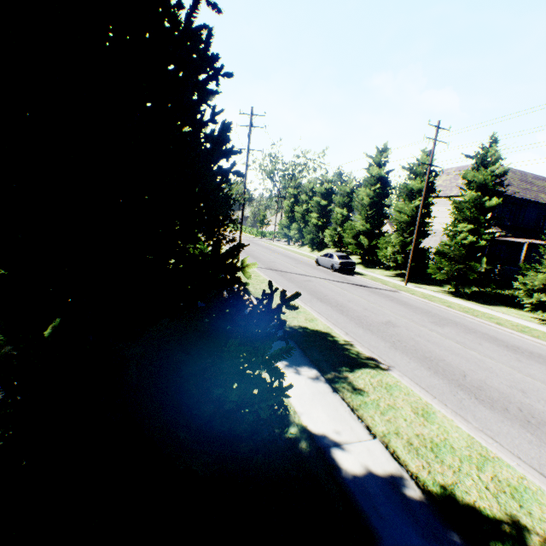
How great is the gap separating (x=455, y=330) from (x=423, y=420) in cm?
795

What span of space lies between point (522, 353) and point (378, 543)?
1042 centimetres

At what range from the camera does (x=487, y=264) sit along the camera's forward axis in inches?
704

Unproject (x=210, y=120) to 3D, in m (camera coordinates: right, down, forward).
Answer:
(-0.76, -1.83, 3.29)

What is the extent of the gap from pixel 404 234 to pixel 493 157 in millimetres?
7794

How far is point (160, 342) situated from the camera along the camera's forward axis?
122 inches

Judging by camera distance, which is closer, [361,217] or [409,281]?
[409,281]

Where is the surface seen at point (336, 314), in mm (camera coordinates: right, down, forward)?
(2823, 1838, 12125)

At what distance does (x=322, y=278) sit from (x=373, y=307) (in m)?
6.92

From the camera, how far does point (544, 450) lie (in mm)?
5172

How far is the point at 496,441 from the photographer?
17.3 feet

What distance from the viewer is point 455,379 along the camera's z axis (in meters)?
7.50

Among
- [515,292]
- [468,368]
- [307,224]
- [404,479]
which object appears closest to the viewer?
[404,479]

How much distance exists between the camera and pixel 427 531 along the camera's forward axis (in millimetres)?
3363

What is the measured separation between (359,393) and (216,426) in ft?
15.1

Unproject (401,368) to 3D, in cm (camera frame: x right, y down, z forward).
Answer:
(367, 272, 779)

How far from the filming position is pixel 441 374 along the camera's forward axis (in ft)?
25.3

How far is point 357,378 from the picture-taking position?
6.74 m

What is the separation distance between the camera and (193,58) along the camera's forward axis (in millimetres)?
2994

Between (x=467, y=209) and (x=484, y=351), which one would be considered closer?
(x=484, y=351)

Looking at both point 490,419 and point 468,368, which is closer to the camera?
point 490,419

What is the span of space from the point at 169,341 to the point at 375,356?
712 centimetres

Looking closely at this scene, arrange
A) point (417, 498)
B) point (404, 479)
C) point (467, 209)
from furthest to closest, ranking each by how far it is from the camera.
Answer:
point (467, 209) > point (404, 479) > point (417, 498)
